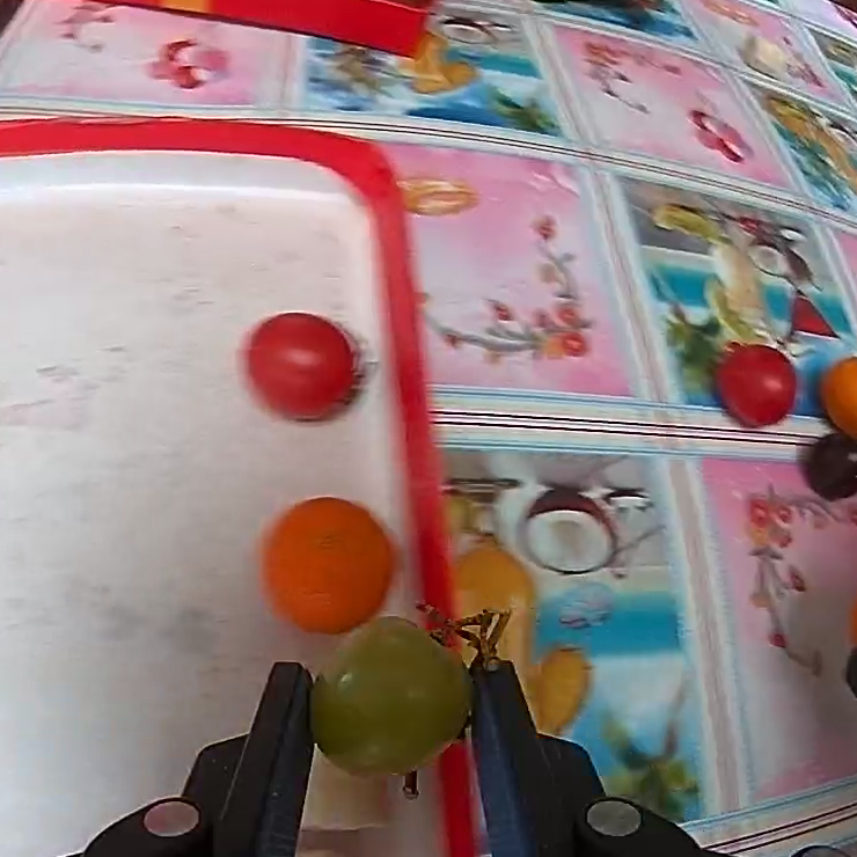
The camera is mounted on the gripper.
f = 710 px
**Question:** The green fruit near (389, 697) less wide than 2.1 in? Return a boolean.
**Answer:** true

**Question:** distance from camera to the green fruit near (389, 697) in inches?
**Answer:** 4.2

